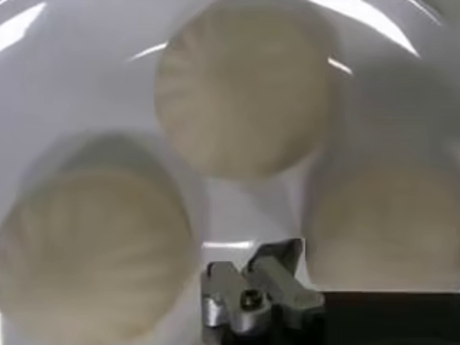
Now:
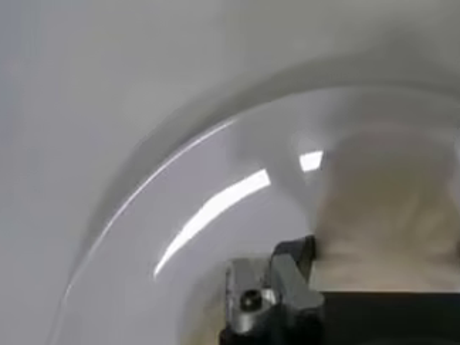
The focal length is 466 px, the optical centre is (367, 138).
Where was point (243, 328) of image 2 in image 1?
on the gripper
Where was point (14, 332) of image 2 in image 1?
out of view
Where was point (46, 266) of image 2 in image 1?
out of view
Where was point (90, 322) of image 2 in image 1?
out of view
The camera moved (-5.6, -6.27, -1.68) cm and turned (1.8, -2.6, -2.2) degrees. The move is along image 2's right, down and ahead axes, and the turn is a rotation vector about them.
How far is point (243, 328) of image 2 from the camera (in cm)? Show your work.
Same point in image 1: it moves with the camera, so can't triangulate
Depth ≈ 14.1 cm
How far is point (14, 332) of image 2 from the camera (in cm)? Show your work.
Same point in image 1: out of view, so can't triangulate
Depth ≈ 24.6 cm
